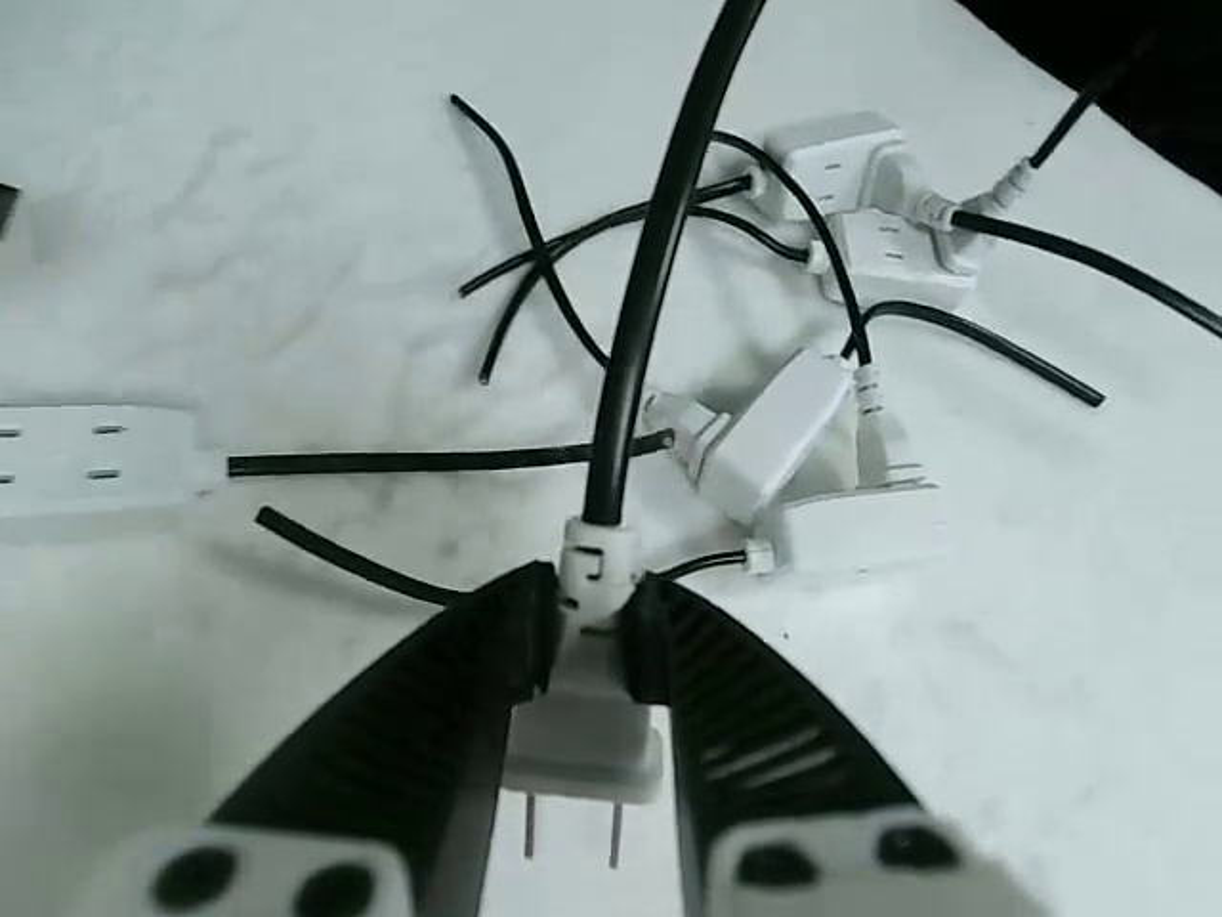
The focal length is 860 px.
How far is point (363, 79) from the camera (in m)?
0.295
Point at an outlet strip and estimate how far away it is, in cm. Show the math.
Position in the image: (96, 461)
Edges: (111, 405), (111, 511)
Apparent size = 511 − 405 = 106 px
Real size ≈ 2.8 cm
Depth = focal length × real size ÷ apparent size = 860 × 2.8 ÷ 106 = 22.7 cm
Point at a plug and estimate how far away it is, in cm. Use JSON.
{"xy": [577, 734], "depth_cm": 12.8}
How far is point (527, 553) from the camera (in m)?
0.236
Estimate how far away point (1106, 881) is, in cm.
23.2
